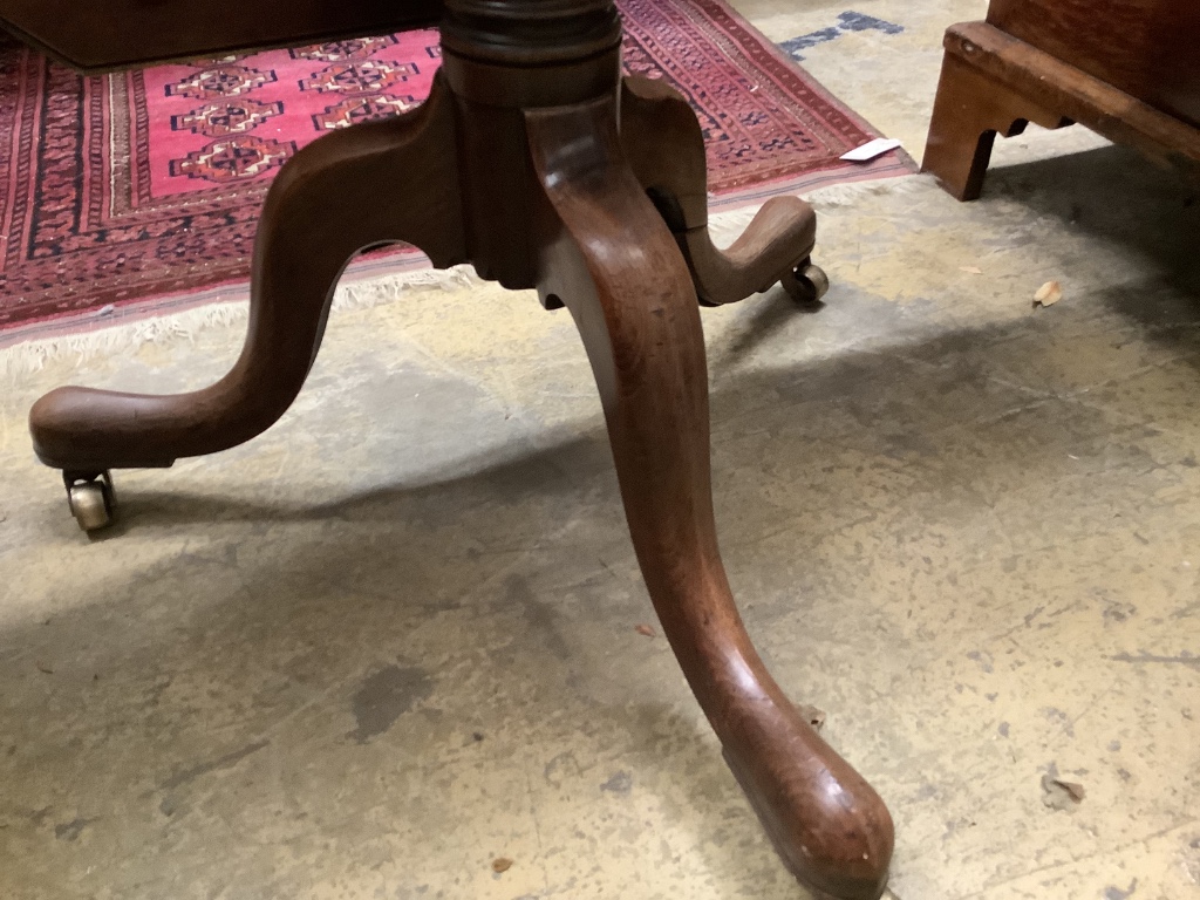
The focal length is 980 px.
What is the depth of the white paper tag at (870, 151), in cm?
126.6
